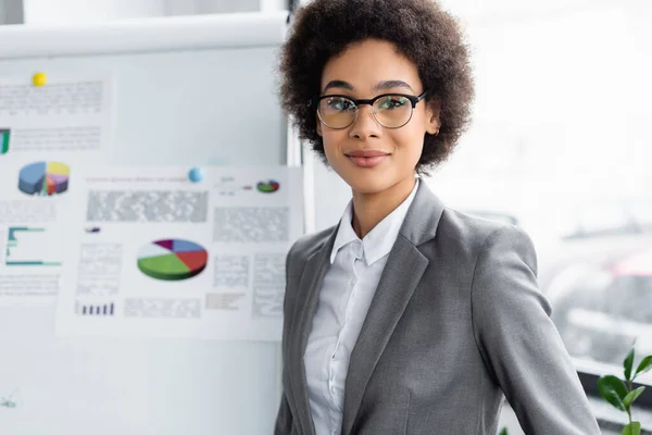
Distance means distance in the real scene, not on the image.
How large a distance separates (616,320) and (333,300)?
0.96 metres

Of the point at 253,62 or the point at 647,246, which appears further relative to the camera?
the point at 647,246

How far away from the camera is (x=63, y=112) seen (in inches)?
54.2

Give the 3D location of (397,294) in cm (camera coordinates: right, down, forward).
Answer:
(10, 11, 92)

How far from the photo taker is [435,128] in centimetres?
103

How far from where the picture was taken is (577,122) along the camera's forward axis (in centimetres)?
167

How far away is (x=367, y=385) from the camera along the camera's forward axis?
35.3 inches

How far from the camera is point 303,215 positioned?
1.29m

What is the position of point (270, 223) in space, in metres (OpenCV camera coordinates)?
(-0.11, 0.01, 1.29)

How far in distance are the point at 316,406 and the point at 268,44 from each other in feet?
2.38

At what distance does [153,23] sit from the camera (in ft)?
4.38

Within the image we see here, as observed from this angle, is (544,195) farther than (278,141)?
Yes

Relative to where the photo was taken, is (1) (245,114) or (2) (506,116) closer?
(1) (245,114)

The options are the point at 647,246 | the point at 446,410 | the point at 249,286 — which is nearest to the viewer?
the point at 446,410

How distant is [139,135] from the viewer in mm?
1351

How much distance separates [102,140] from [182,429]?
603 mm

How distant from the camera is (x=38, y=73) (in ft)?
4.55

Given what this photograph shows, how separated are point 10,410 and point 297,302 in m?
0.65

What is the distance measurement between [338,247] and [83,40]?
28.8 inches

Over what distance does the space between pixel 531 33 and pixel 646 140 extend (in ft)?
1.32

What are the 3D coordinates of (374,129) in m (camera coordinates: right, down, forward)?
(0.07, -0.12, 0.93)

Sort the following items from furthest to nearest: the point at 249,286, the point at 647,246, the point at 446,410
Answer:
1. the point at 647,246
2. the point at 249,286
3. the point at 446,410

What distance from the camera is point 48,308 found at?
1312mm
